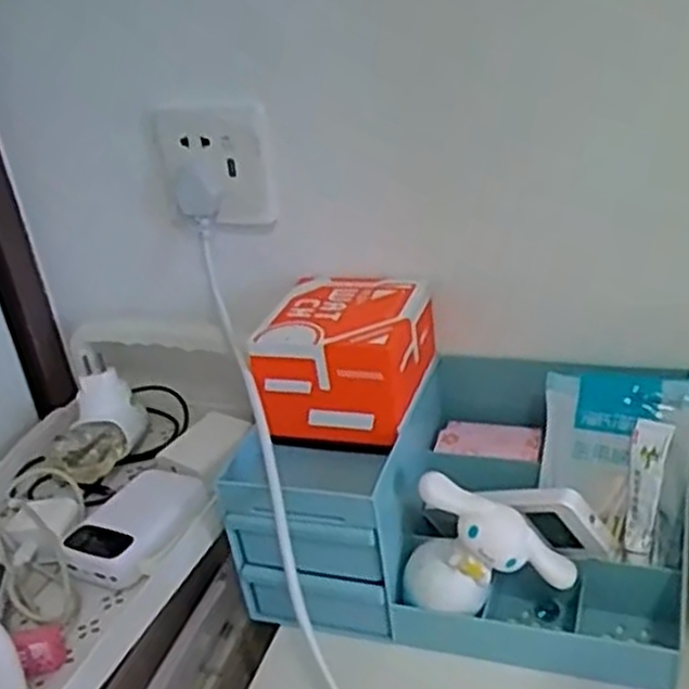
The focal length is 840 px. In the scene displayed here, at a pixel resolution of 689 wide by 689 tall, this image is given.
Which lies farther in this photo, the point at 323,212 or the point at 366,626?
the point at 323,212

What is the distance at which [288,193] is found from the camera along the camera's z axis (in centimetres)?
61.1

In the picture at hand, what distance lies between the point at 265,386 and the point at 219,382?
0.21 m

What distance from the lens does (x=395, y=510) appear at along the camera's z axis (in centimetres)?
54.2

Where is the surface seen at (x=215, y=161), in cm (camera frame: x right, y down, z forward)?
(-9.2, -13.0, 60.2)

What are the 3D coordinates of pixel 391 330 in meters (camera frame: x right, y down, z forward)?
(0.030, -0.009, 0.546)

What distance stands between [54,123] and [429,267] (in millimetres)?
354

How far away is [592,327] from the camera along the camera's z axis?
670 millimetres

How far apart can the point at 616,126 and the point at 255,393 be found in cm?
35.1

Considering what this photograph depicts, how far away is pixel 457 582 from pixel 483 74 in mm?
364

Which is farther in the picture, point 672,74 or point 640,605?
point 672,74

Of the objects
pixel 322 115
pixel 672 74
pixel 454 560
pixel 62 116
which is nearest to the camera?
pixel 454 560

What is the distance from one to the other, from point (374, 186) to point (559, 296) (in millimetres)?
172

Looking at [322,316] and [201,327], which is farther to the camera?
[201,327]

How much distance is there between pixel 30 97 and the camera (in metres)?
0.70

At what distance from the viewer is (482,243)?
2.154 feet

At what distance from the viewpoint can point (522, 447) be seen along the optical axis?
2.005 ft

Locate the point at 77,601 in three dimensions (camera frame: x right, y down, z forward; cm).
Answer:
(-17.1, 16.5, 53.8)

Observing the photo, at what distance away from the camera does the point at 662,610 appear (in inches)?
21.23

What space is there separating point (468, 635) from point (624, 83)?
1.403 ft

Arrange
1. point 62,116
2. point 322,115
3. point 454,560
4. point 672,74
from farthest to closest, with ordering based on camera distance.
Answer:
point 62,116 → point 672,74 → point 322,115 → point 454,560

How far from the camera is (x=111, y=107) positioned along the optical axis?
2.656ft

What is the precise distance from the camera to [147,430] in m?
0.71
